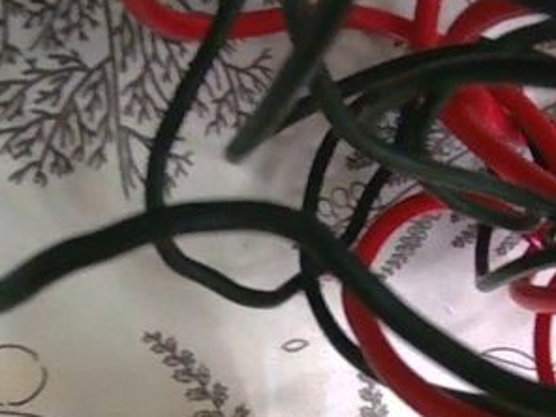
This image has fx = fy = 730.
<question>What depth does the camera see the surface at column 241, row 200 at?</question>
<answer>3.1in</answer>
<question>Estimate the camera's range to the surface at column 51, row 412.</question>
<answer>3.1in</answer>
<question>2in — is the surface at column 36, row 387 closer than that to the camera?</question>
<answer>nope</answer>
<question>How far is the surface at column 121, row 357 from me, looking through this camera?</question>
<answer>3.2in</answer>
